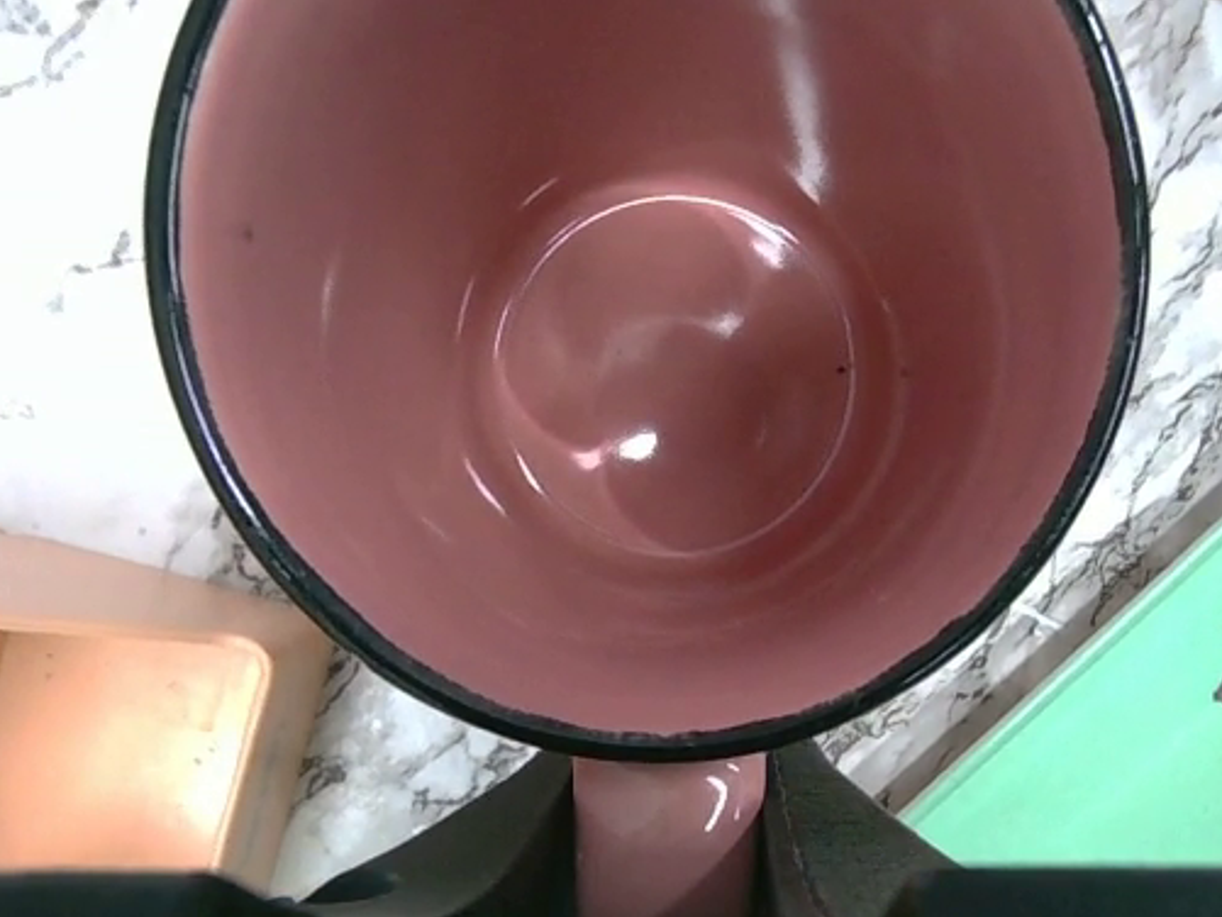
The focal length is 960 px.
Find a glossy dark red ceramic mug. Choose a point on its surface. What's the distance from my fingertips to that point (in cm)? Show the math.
Where the fingertips would meet: pixel (687, 707), depth ≈ 14.9 cm
Glossy dark red ceramic mug: pixel (652, 354), depth ≈ 12.5 cm
Forward = object depth - fingertip depth = 12.5 - 14.9 = -2.4 cm
Right of the fingertips ≈ -0.3 cm
Down from the fingertips ≈ -4.9 cm
Straight-line distance = √(forward² + right² + down²) = √((-2.4)² + (-0.3)² + (-4.9)²) = 5.5 cm
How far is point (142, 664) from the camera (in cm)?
19.5
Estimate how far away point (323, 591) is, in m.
0.082
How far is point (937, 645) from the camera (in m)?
0.086
